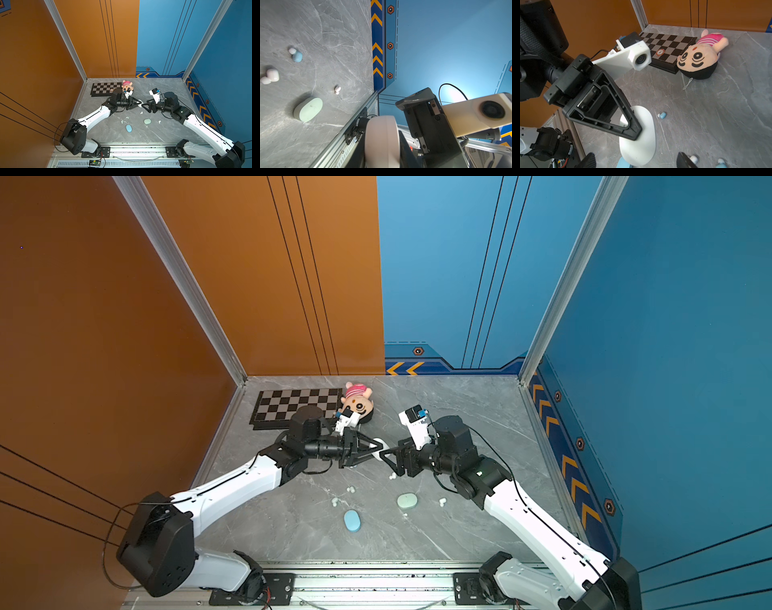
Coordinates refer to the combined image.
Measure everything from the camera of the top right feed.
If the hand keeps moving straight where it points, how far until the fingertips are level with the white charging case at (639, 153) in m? 0.015
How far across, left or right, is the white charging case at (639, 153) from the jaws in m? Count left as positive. -0.005
